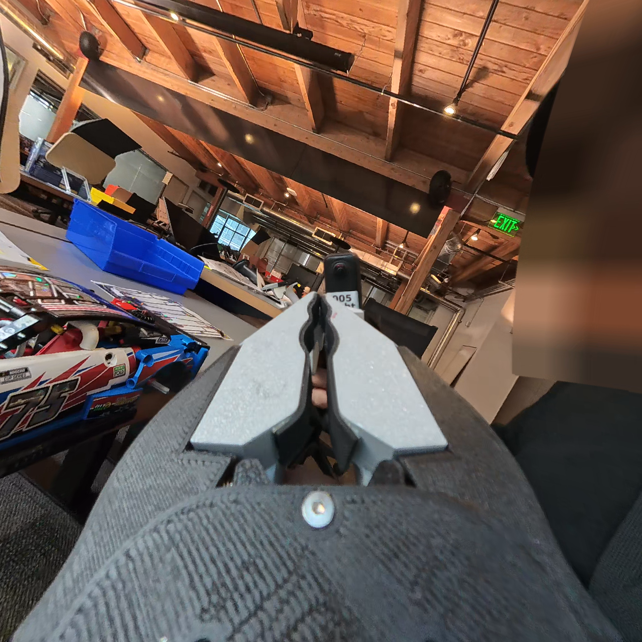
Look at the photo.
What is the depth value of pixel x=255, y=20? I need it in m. 3.18
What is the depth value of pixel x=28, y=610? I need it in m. 0.55
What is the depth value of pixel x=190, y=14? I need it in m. 2.99
